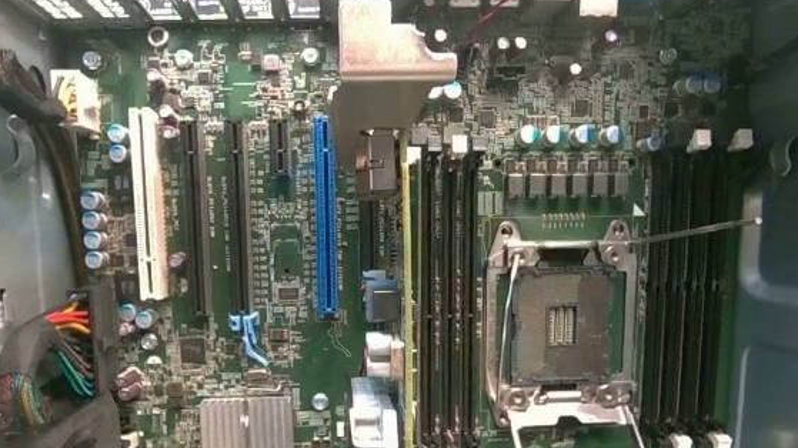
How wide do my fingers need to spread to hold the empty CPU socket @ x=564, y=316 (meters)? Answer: 0.051 meters.
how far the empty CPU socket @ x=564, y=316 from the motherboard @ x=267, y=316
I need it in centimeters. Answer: 14.7 centimeters.
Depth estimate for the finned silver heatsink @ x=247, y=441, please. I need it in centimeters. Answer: 27.9 centimeters.
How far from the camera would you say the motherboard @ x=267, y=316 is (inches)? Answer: 10.8 inches.
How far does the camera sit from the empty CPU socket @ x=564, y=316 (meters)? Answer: 0.280 meters.
